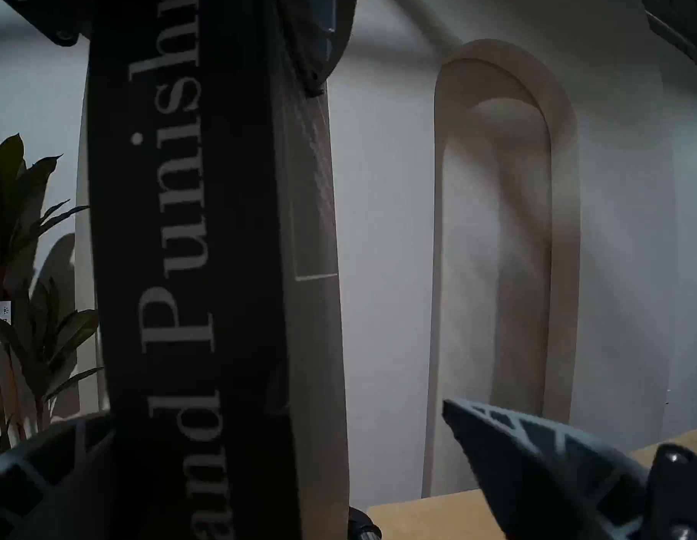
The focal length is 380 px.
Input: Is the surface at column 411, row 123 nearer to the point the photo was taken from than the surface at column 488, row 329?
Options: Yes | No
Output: Yes
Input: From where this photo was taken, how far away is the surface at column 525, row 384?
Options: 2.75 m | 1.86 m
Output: 1.86 m
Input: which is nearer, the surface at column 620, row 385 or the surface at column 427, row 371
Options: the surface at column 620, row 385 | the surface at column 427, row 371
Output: the surface at column 427, row 371
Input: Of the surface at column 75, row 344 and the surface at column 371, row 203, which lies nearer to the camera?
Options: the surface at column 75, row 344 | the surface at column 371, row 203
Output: the surface at column 75, row 344
